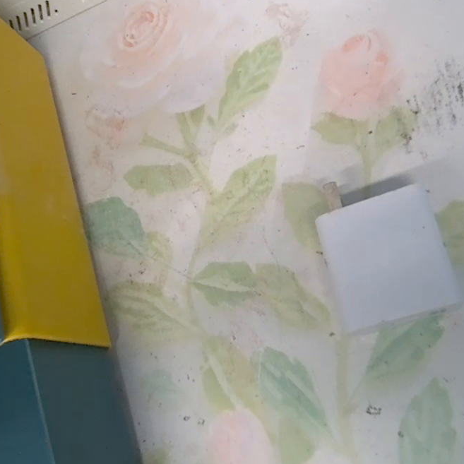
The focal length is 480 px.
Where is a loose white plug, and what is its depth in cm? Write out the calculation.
Location: (389, 257)
Opposite edges: (330, 275), (442, 242)
Size in the image = sqrt((442 - 330)**2 + (275 - 242)**2) = 117 px
Actual size ~ 4.7 cm
Depth = focal length * actual size / size in the image = 480 * 4.7 / 117 = 19.3 cm
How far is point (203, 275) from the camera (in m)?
0.260
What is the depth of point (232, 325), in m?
0.247
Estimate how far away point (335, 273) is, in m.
0.209
